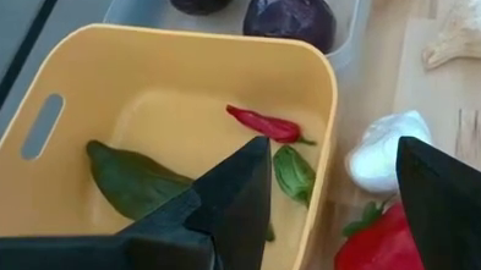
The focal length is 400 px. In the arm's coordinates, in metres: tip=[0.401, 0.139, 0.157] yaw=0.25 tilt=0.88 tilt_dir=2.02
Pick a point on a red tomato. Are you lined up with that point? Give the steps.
Red tomato: pixel (386, 260)
Spot straight below the gripper: (368, 226)
Gap right in the image: about 0.007 m
Gap up in the image: about -0.017 m
Image right, in the arm's axes = (cos(yaw), sin(yaw)) = (cos(0.25), sin(0.25)) = (0.969, 0.247)
Image up, in the arm's axes = (-sin(yaw), cos(yaw)) = (-0.247, 0.969)
Move = gap right * image right + gap up * image up = 0.007 * (0.969, 0.247) + (-0.017) * (-0.247, 0.969) = (0.011, -0.015) m
Target = tip + move = (0.401, 0.139) + (0.011, -0.015) = (0.412, 0.124) m
Distance to move = sqrt(0.011^2 + (-0.015)^2) = 0.019 m
Lined up (within 0.02 m)? 0.019 < 0.02, so yes
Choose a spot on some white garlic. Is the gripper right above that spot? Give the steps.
White garlic: pixel (386, 152)
Spot straight below the gripper: (368, 226)
Gap right in the image: about 0.013 m
Gap up in the image: about 0.038 m
Image right, in the arm's axes = (cos(yaw), sin(yaw)) = (cos(0.25), sin(0.25)) = (0.969, 0.247)
Image up, in the arm's axes = (-sin(yaw), cos(yaw)) = (-0.247, 0.969)
Move = gap right * image right + gap up * image up = 0.013 * (0.969, 0.247) + 0.038 * (-0.247, 0.969) = (0.003, 0.040) m
Target = tip + move = (0.401, 0.139) + (0.003, 0.040) = (0.404, 0.179) m
Distance to move = sqrt(0.003^2 + 0.040^2) = 0.040 m
Lined up (within 0.02 m)? 0.040 >= 0.02, so no
